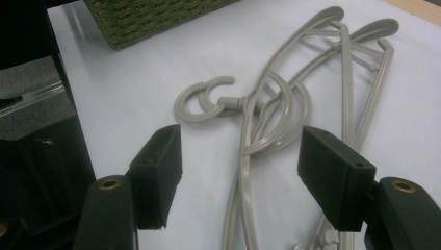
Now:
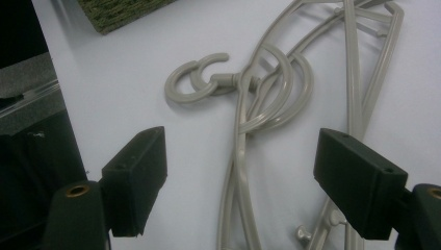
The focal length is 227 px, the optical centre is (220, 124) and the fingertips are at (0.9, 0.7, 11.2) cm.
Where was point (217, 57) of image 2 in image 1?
[224, 80]
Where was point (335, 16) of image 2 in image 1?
[333, 48]
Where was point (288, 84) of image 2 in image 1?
[290, 110]
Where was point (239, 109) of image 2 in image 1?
[244, 132]
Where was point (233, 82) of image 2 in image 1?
[239, 106]
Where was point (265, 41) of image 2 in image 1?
[269, 68]
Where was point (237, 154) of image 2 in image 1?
[241, 174]
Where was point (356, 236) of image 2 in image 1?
out of view
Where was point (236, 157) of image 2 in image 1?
[240, 177]
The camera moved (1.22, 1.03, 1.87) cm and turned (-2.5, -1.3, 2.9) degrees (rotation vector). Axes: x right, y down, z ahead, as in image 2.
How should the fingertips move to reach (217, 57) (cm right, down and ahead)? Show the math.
Same point in image 1: (224, 80)
Lens distortion: small
Corrected for the turn = (224, 80) rotated by (2.5, 1.3, -2.9) degrees = (227, 69)
Disparity in y = 69 - 57 = 12 px
Pixels from centre = 69 - 124 = -55 px
Depth = (focal length * move down - pixels from centre * move ahead) / disparity = (227 * 1.03 - (-55) * 1.87) / 12 = (233.81 - (-102.85)) / 12 = 336.66 / 12 = 28.1 cm
Right of the camera = (x - centre x) * depth / focal length = (217 - 220) * 28.1 / 227 = -0.4 cm
Down from the camera = (y - centre y) * depth / focal length = (57 - 124) * 28.1 / 227 = -8.3 cm
From the fingertips = (right, down, depth) - fingertips = (-0.4, -8.3, 28.1) - (0.9, 0.7, 11.2) = (-1.3, -9.0, 16.9) cm
Is that point where the fingertips would close? no
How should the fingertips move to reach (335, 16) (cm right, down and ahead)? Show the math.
Same point in image 1: (333, 48)
Lens distortion: small
Corrected for the turn = (333, 48) rotated by (2.5, 1.3, -2.9) degrees = (337, 30)
Disparity in y = 30 - 16 = 14 px
Pixels from centre = 30 - 124 = -94 px
Depth = (focal length * move down - pixels from centre * move ahead) / disparity = (227 * 1.03 - (-94) * 1.87) / 14 = (233.81 - (-175.78)) / 14 = 409.59 / 14 = 29.3 cm
Right of the camera: about 15.0 cm
Down from the camera: about -14.2 cm
From the fingertips = (right, down, depth) - fingertips = (15.0, -14.2, 29.3) - (0.9, 0.7, 11.2) = (14.1, -14.9, 18.1) cm
Is that point where the fingertips would close? no
